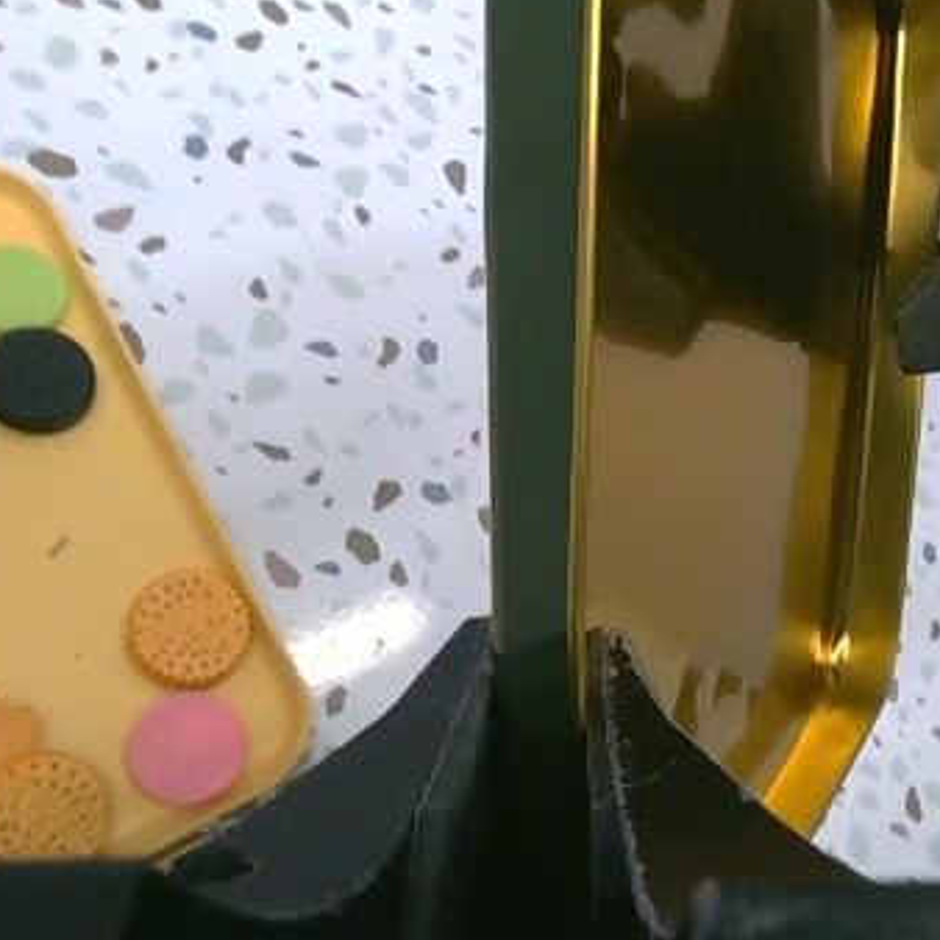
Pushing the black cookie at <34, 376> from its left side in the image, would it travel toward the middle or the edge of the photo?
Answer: The middle
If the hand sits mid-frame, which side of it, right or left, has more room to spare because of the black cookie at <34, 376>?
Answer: Right
